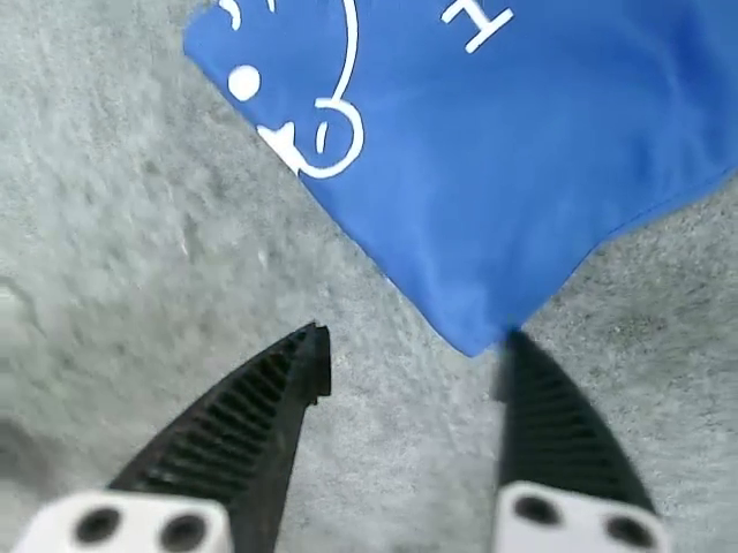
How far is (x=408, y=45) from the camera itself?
182mm

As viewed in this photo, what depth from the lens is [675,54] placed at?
0.175 metres

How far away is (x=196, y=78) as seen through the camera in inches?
8.29

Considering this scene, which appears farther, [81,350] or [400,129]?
[81,350]

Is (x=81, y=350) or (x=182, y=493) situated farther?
(x=81, y=350)

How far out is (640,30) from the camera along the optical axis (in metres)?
0.175

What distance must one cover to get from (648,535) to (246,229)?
0.188m

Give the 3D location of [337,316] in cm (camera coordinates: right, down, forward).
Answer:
(-1.2, 2.2, 23.7)

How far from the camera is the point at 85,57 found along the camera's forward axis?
21.1 centimetres

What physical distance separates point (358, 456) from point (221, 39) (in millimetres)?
196

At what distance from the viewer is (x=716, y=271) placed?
0.718ft

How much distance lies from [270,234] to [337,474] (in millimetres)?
128

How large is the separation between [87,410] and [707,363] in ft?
0.963

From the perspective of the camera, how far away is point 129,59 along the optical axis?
21.0 cm

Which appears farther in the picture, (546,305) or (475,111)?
(546,305)

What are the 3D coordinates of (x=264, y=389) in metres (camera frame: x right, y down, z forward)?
(-0.020, 0.024, 0.106)

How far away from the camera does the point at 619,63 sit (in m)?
0.178
